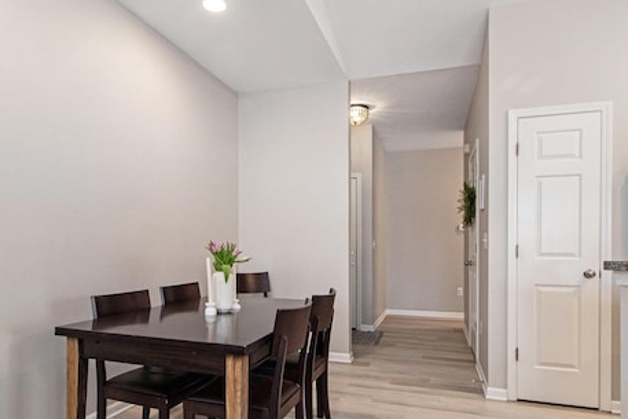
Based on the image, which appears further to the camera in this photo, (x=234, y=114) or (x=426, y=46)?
(x=234, y=114)

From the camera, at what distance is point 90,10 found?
2570 mm

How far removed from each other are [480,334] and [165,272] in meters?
2.82

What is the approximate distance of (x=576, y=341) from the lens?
2.95 metres

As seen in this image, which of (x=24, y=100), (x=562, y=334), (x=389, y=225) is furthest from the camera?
(x=389, y=225)

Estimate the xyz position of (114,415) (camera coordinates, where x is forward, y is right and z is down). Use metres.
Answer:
(2.61, -1.32, 1.37)

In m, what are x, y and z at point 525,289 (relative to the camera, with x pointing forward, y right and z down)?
(3.08, 1.52, 0.59)

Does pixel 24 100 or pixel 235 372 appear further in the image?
pixel 24 100

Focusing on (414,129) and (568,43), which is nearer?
(568,43)

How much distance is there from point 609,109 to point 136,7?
10.8 feet

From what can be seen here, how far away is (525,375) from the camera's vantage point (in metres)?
3.04

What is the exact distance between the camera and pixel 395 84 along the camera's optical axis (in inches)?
172

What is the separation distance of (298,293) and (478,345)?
5.74 ft

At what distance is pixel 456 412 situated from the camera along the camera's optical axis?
9.22 ft

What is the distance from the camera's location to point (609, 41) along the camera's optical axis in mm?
3055

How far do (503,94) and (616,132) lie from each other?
0.77 metres

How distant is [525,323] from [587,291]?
45 centimetres

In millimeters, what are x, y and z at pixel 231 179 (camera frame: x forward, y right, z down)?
(4260, -856, -301)

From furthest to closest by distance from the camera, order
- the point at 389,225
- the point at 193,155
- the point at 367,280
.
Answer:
the point at 389,225 → the point at 367,280 → the point at 193,155

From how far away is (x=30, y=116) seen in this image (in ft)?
7.09

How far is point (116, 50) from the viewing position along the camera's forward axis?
276cm

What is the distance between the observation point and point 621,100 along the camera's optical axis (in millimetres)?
3004

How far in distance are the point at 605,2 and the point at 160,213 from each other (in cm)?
350
